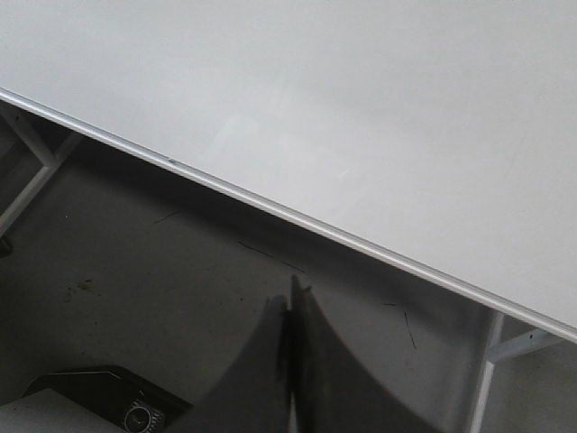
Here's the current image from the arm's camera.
Could you estimate how far the point at (443, 247) is from the camera?
A: 25.1 cm
B: 47.1 cm
Answer: B
Please tell me the depth of the point at (383, 19) as seen from the camera.
A: 19.8 cm
B: 39.0 cm
Answer: B
distance camera the point at (105, 360)
A: 75.4 cm
B: 109.6 cm
C: 159.1 cm
Answer: B
From this vantage point, how far off is the point at (275, 242)?
A: 124.3 cm
B: 87.9 cm
Answer: A
So how far away from us is the point at (192, 420) in this picture?
A: 26.9 cm
B: 13.0 cm
C: 6.3 cm
Answer: C
